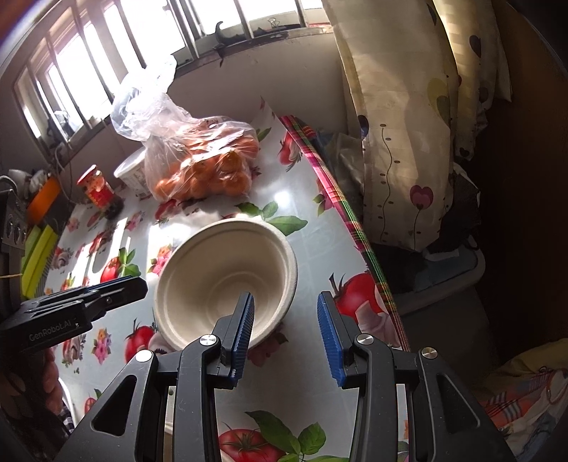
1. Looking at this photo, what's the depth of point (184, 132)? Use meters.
0.298 m.
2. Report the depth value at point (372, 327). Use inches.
About 6.1 in.
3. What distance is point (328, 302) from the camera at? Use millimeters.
Point (328, 302) sits about 108 mm away.
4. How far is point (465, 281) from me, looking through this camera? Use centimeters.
44.4 cm.
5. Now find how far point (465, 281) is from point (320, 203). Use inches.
It's about 20.9 in.
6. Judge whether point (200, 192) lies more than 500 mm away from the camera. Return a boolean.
False
